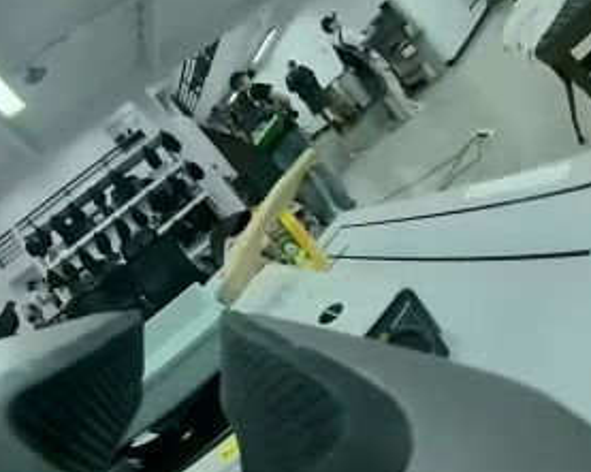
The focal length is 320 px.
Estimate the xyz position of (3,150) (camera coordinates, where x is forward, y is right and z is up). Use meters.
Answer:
(2.389, -3.045, 0.783)

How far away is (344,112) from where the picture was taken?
4692 mm

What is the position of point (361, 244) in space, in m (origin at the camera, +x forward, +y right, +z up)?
(0.526, 0.101, -0.014)

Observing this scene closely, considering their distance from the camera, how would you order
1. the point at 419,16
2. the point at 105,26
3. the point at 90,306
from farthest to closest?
the point at 419,16, the point at 105,26, the point at 90,306

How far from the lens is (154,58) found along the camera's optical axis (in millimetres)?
3132

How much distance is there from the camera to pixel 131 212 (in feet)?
9.24

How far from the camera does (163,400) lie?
213mm

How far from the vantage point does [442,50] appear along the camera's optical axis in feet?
13.21

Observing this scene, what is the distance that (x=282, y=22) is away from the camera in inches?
151.83

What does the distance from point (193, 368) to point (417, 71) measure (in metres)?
4.78

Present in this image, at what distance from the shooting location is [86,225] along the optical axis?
267.6 cm

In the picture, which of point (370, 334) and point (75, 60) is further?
point (75, 60)

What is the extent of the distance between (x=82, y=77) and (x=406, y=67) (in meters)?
4.08

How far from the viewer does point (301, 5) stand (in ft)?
12.39

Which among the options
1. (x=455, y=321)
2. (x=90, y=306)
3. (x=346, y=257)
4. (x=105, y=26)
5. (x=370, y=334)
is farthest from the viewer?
(x=105, y=26)

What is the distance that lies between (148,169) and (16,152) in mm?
1706

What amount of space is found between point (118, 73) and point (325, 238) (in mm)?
3775

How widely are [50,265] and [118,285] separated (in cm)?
125.9

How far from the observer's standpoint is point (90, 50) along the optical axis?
231.9cm

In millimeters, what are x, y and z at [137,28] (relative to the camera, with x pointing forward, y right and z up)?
(2644, -1561, 2182)

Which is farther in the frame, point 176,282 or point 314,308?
point 176,282

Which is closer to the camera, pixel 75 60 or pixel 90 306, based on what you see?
pixel 90 306

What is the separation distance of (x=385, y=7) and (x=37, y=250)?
506.9 cm
